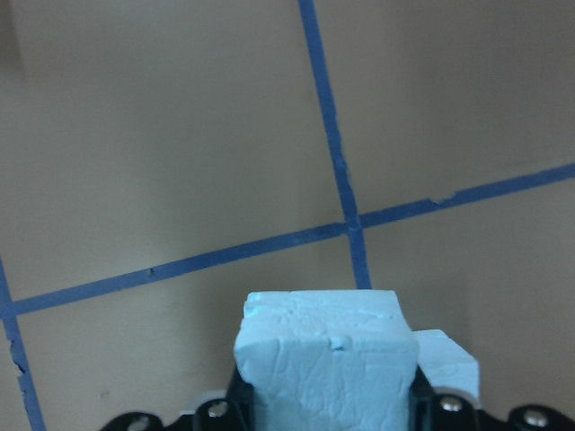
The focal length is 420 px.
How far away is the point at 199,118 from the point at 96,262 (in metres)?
0.119

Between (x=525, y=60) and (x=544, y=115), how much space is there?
0.126 ft

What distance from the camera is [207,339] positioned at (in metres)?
0.283

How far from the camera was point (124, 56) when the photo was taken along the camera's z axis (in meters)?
0.273

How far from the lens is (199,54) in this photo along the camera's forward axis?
27.3cm

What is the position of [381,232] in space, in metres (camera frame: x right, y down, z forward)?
(0.061, 0.010, 0.279)

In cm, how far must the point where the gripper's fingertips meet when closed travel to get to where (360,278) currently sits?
12.6

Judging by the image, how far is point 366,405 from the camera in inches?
4.36

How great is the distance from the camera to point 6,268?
280 mm

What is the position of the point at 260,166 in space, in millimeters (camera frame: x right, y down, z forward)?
(-19, -34, 276)

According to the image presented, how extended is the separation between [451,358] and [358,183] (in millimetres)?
119

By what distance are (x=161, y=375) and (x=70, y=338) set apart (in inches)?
2.61

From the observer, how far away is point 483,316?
11.10 inches

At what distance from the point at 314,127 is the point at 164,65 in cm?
10.7

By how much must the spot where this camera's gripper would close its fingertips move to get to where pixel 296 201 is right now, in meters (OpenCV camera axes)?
(-0.008, -0.068, 0.117)

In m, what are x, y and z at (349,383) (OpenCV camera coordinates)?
(0.019, 0.052, 0.130)

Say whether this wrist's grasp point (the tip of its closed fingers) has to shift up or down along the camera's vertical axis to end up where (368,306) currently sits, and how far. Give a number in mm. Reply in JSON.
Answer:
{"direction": "up", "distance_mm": 26}

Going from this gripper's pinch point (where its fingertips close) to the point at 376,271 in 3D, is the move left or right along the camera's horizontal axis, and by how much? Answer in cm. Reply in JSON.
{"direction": "right", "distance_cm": 4.6}

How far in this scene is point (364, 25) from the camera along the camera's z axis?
271 millimetres

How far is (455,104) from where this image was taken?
0.900ft

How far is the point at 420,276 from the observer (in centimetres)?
28.0

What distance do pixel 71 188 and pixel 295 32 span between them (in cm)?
18.0
